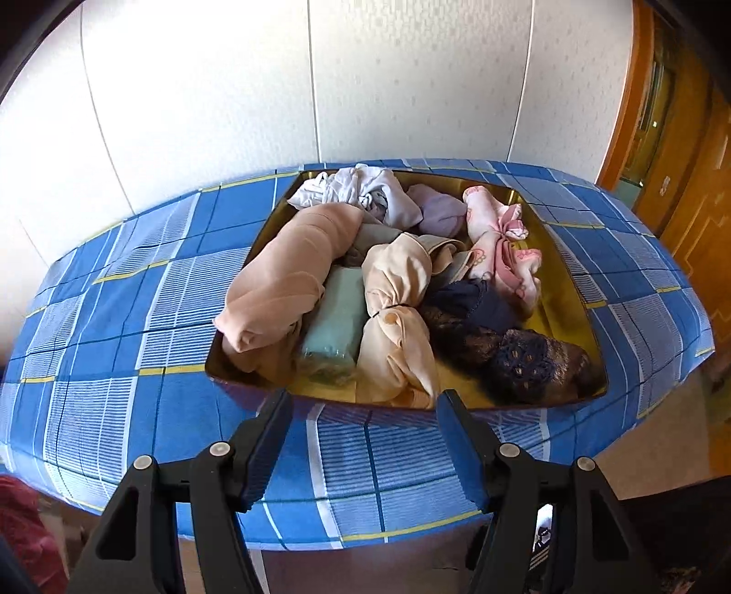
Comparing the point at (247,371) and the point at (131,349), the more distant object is the point at (131,349).
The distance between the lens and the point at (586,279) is twenty-eight centimetres.
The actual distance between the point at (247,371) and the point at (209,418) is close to six centimetres.
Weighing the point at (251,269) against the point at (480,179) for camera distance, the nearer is the point at (251,269).
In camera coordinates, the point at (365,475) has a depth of seventeen centimetres.
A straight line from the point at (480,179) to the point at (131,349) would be fifty-seven centimetres long.
